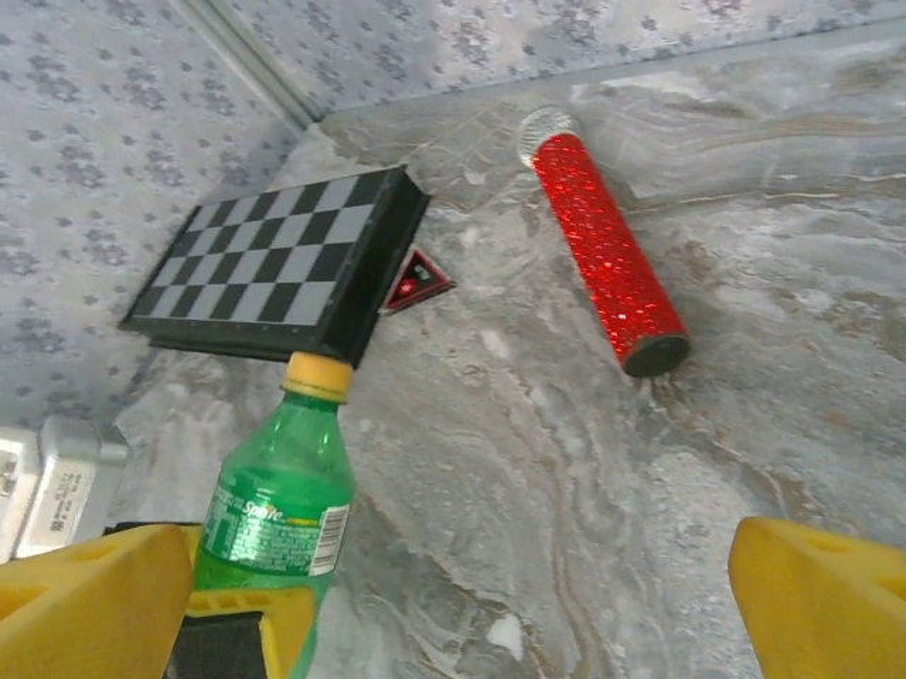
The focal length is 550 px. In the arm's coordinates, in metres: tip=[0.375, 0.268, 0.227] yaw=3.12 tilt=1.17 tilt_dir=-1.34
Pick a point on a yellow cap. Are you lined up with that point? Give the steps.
Yellow cap: pixel (316, 375)
Where the gripper would land if lowered straight down: (708, 675)
Offset right in the picture ~ -0.110 m
Offset up in the picture ~ 0.113 m
Picture right, in the arm's axes = (cos(yaw), sin(yaw)) = (cos(3.12), sin(3.12)) = (-1.000, 0.022)
Picture up, in the arm's axes = (-sin(yaw), cos(yaw)) = (-0.022, -1.000)
Move = offset right * picture right + offset up * picture up = -0.110 * (-1.000, 0.022) + 0.113 * (-0.022, -1.000) = (0.108, -0.115) m
Target = tip + move = (0.375, 0.268) + (0.108, -0.115) = (0.483, 0.153) m
Distance to move = sqrt(0.108**2 + (-0.115)**2) = 0.158 m
Lined up (within 0.02 m)? 0.158 >= 0.02, so no
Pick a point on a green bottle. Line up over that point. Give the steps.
Green bottle: pixel (275, 524)
Where the gripper would land if lowered straight down: (708, 675)
Offset right in the picture ~ -0.134 m
Offset up in the picture ~ 0.053 m
Picture right, in the arm's axes = (cos(yaw), sin(yaw)) = (cos(3.12), sin(3.12)) = (-1.000, 0.022)
Picture up, in the arm's axes = (-sin(yaw), cos(yaw)) = (-0.022, -1.000)
Move = offset right * picture right + offset up * picture up = -0.134 * (-1.000, 0.022) + 0.053 * (-0.022, -1.000) = (0.133, -0.056) m
Target = tip + move = (0.375, 0.268) + (0.133, -0.056) = (0.508, 0.212) m
Distance to move = sqrt(0.133**2 + (-0.056)**2) = 0.144 m
Lined up before the move (within 0.02 m)? 0.144 >= 0.02, so no
